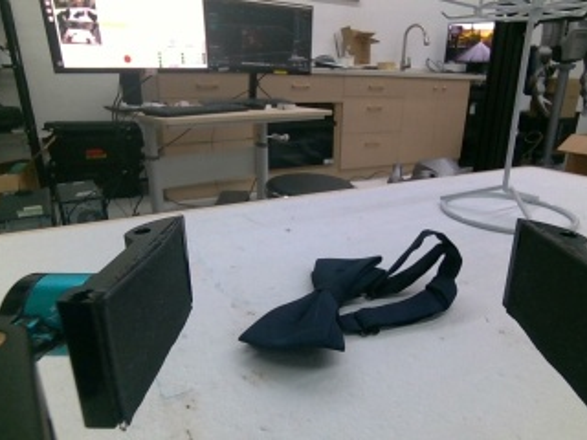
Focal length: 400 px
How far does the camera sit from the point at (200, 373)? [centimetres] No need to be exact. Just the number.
20
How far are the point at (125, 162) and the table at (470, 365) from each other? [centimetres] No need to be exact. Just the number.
273
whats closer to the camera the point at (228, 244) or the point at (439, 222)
point at (228, 244)
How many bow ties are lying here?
There is one bow tie.
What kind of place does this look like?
A workshop or lab room
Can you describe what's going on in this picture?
A dark bow tie with an adjustable strap lies on a white surface between two black gripper jaws. A white wire stand rises on the right. Behind it is a workspace with lit screens, a desk and a run of light wood cabinets with a sink tap.
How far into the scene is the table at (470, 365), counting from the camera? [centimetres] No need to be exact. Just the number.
20
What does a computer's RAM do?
RAM temporarily holds the data and programs a computer is using so the processor can reach them quickly.
